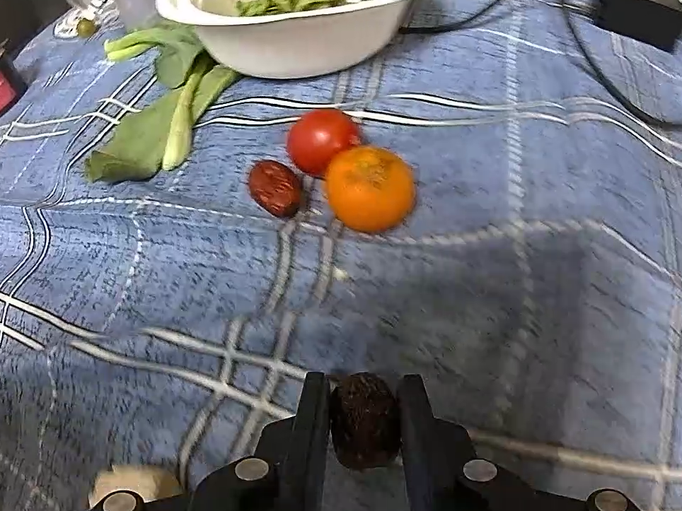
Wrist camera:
| measured depth of the red date | 17 centimetres |
| width of the red date in scene | 2 centimetres |
| depth order the white bowl vs the dark wrinkled fruit - farther | the white bowl |
| camera proximity the tomato vs the blue plaid cloth | the blue plaid cloth |
